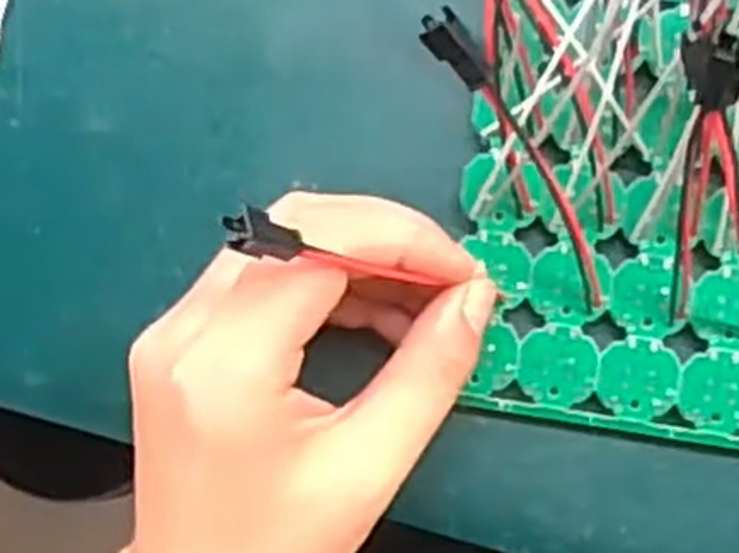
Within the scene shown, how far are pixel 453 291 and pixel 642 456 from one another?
7.6 cm

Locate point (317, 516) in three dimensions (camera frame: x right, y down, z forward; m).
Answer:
(-0.012, 0.057, 0.262)

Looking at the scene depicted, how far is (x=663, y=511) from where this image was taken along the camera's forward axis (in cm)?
30.0

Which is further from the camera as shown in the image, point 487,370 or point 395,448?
point 487,370

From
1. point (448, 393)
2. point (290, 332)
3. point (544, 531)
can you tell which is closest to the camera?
point (290, 332)

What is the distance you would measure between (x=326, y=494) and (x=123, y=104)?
0.13 meters

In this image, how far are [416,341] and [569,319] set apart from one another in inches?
1.92

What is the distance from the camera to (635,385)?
293mm

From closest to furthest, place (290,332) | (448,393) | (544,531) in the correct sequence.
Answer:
(290,332), (448,393), (544,531)

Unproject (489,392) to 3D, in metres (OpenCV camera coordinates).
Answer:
(0.033, 0.032, 0.300)

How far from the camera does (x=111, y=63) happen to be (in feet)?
1.07

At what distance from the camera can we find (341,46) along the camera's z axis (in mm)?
312

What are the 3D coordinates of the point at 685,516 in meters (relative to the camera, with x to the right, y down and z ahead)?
(0.088, 0.067, 0.300)

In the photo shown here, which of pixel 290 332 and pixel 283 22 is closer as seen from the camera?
pixel 290 332

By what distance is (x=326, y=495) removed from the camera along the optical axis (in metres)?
0.26

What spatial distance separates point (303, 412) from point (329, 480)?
1.8 centimetres

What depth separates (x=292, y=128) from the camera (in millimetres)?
316

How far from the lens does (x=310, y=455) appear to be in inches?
10.10

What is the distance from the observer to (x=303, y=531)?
0.26m

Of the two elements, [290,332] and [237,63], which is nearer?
[290,332]

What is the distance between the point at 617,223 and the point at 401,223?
7.0cm

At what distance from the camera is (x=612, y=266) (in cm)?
29.4

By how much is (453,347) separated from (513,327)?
32 millimetres
